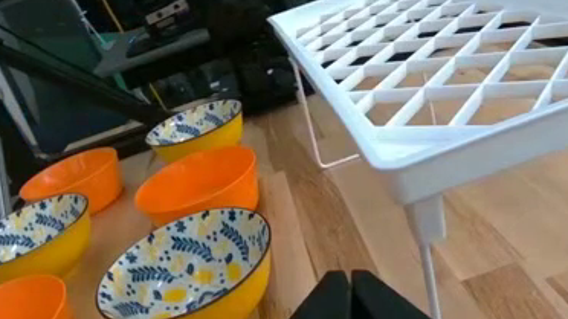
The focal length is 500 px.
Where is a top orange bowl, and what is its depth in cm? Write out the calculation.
Position in the image: (98, 176)
Edge pixels: (33, 201), (120, 172)
Size in the image = √((120 − 33)² + (201 − 172)²) = 92 px
True size ≈ 10.7 cm
Distance = focal length × true size ÷ size in the image = 500 × 10.7 ÷ 92 = 58.2 cm
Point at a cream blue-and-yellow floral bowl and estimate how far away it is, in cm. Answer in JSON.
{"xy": [182, 286], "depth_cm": 38.2}
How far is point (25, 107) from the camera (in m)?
0.78
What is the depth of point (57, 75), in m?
0.68
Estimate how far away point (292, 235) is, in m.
0.41
